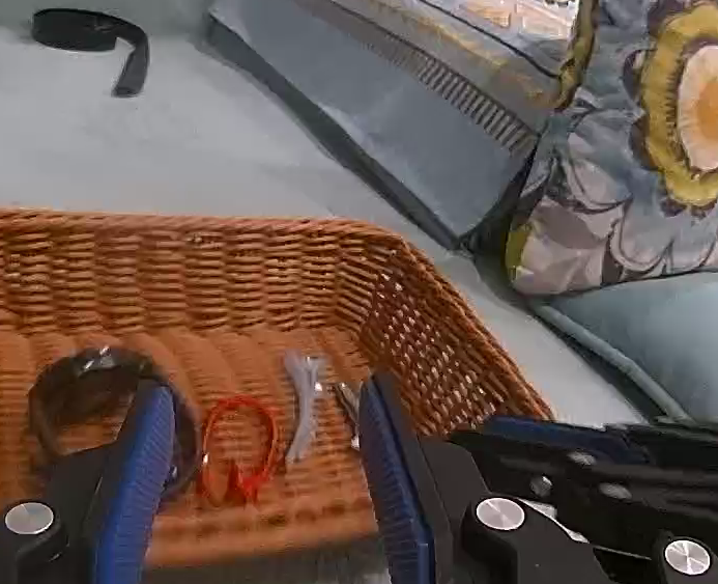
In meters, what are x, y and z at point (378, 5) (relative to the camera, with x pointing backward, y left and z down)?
(-0.741, -0.032, -0.354)

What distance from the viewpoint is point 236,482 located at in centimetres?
25.0

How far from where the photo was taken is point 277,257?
1.163 feet

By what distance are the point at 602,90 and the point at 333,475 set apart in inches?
14.16

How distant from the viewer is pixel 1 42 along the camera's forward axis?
2.444ft

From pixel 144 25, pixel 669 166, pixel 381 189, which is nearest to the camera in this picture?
pixel 669 166

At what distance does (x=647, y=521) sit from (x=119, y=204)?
0.423m

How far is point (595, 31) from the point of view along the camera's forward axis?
17.99 inches

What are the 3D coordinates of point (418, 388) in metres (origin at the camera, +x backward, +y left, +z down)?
(-0.343, -0.032, 0.052)

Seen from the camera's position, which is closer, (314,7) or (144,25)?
(314,7)

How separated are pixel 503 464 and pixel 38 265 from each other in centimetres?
23.8

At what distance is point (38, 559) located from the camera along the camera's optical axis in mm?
70

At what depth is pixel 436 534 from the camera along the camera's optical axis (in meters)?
0.082

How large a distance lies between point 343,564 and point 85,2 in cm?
97.0

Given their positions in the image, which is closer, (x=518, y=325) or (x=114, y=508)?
(x=114, y=508)

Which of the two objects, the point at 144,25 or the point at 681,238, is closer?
the point at 681,238

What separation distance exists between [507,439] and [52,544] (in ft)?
0.478

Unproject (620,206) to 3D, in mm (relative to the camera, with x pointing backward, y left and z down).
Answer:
(-479, -211, -64)

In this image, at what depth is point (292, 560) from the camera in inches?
9.97

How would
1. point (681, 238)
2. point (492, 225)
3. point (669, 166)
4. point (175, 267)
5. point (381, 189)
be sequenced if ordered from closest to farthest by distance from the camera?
point (175, 267) → point (669, 166) → point (681, 238) → point (492, 225) → point (381, 189)

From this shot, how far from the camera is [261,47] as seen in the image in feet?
2.978

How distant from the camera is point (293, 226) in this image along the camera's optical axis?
0.356 meters

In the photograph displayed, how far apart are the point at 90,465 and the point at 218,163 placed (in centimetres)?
50.8
